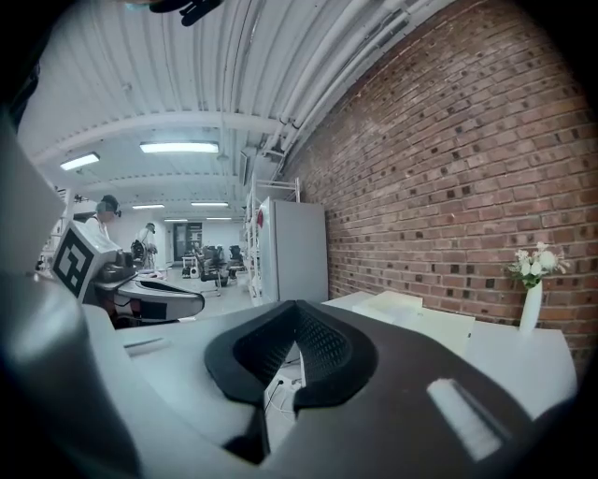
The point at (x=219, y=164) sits 2.66 m from the camera.
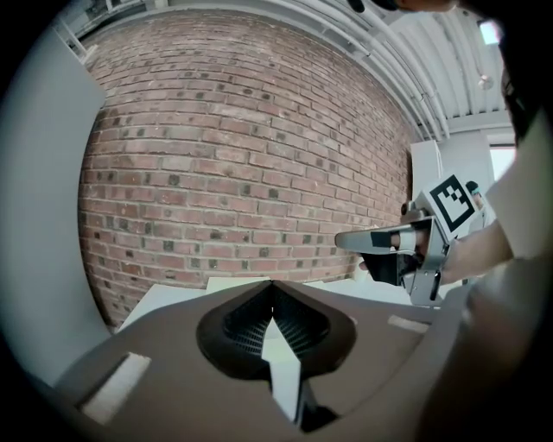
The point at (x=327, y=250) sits 0.63 m from the camera.
